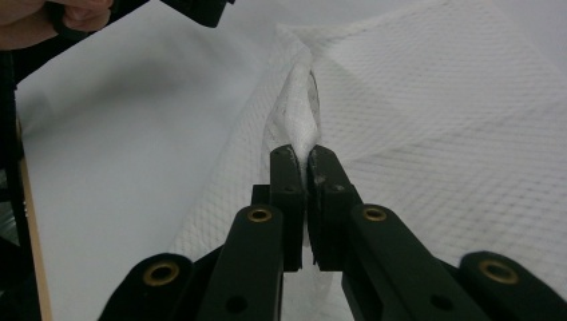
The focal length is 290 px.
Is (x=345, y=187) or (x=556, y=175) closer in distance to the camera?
(x=345, y=187)

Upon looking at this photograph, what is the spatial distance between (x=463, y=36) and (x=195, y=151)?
23.8cm

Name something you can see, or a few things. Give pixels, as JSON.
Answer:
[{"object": "mesh cloth", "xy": [304, 126]}]

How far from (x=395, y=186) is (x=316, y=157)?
11.2 centimetres

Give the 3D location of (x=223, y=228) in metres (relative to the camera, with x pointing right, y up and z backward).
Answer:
(-0.040, -0.046, -0.199)

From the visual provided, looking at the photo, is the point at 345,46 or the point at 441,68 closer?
the point at 441,68

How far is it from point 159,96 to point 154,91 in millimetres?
13

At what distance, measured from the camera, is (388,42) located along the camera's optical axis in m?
0.250

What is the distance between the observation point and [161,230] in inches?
8.45

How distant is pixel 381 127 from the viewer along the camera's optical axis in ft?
0.692

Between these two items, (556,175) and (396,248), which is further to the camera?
(556,175)

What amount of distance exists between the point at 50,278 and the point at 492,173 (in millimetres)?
321

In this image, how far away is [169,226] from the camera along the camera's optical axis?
0.703ft

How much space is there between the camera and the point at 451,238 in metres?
0.165

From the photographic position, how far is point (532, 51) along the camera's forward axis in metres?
0.210

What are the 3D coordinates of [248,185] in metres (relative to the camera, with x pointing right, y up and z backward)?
(-0.025, -0.017, -0.212)

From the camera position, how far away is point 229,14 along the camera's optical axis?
1.097 ft

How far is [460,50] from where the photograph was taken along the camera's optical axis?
22.6cm
